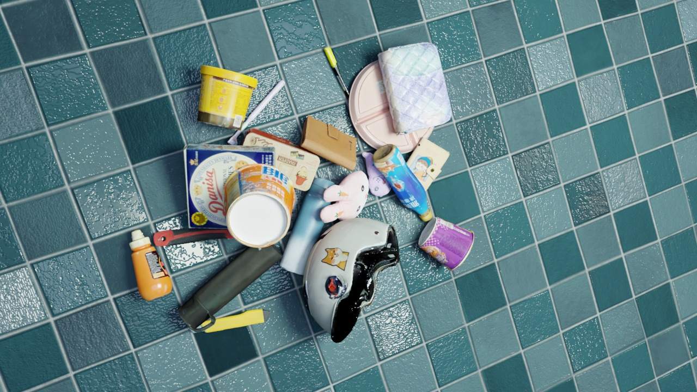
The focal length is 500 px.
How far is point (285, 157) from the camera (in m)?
1.067
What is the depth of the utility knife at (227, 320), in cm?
111.4
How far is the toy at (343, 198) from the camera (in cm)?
111.2
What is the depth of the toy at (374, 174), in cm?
117.8
